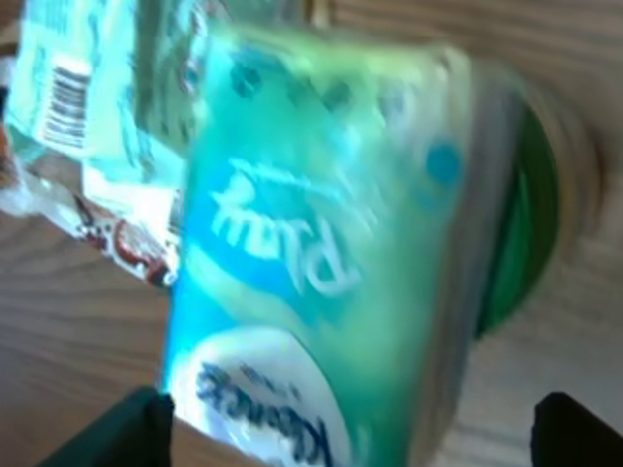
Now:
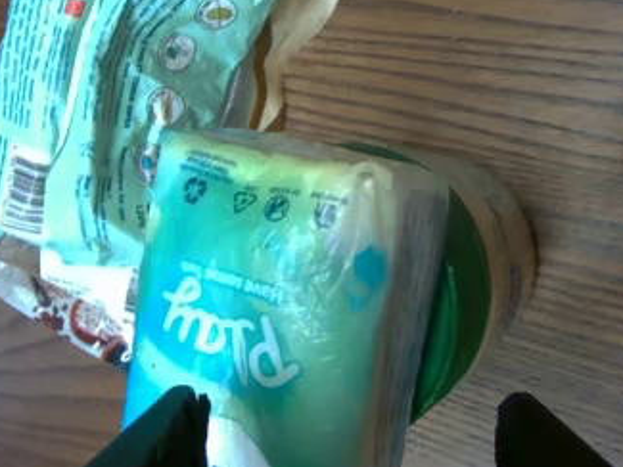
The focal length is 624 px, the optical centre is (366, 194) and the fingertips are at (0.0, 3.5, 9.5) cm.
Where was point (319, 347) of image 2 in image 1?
[382, 251]
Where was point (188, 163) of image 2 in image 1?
[240, 51]
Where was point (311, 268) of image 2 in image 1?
[376, 164]
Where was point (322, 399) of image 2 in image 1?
[385, 307]
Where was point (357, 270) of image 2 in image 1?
[427, 165]
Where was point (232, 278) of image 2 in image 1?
[288, 175]
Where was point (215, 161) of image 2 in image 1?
[269, 49]
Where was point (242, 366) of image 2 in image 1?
[297, 272]
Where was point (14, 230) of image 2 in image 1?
[56, 144]
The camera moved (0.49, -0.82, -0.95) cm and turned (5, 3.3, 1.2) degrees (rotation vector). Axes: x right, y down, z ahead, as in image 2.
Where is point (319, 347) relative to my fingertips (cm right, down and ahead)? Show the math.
Same point in image 1: (382, 251)
Lens distortion: small
Corrected for the turn = (382, 251) rotated by (-5, -3.3, -1.2) degrees = (348, 307)
Parallax in y = 307 - 347 = -40 px
Pixels from centre = 307 - 194 = 113 px
Depth = (focal length × move down - pixels from centre × move ahead) / parallax = (624 × (-0.82) - 113 × (-0.95)) / (-40) = (-511.68 - (-107.35)) / (-40) = -404.33 / (-40) = 10.1 cm
Right of the camera = (x - centre x) × depth / focal length = (319 - 366) × 10.1 / 624 = -0.8 cm
Down from the camera = (y - centre y) × depth / focal length = (347 - 194) × 10.1 / 624 = 2.5 cm
Offset = (right, down, depth) - fingertips = (-0.8, 2.5, 10.1) - (0.0, 3.5, 9.5) = (-0.8, -1.0, 0.6) cm
Between the fingers? maybe
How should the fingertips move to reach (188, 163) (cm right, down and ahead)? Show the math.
Same point in image 1: (240, 51)
Lens distortion: small
Corrected for the turn = (240, 51) rotated by (-5, -3.3, -1.2) degrees = (202, 109)
Parallax in y = 109 - 163 = -54 px
Pixels from centre = 109 - 194 = -85 px
Depth = (focal length × move down - pixels from centre × move ahead) / parallax = (624 × (-0.82) - (-85) × (-0.95)) / (-54) = (-511.68 - 80.75) / (-54) = -592.43 / (-54) = 11.0 cm
Right of the camera = (x - centre x) × depth / focal length = (188 - 366) × 11.0 / 624 = -3.1 cm
Down from the camera = (y - centre y) × depth / focal length = (163 - 194) × 11.0 / 624 = -0.5 cm
Offset = (right, down, depth) - fingertips = (-3.1, -0.5, 11.0) - (0.0, 3.5, 9.5) = (-3.1, -4.0, 1.5) cm
Between the fingers? no
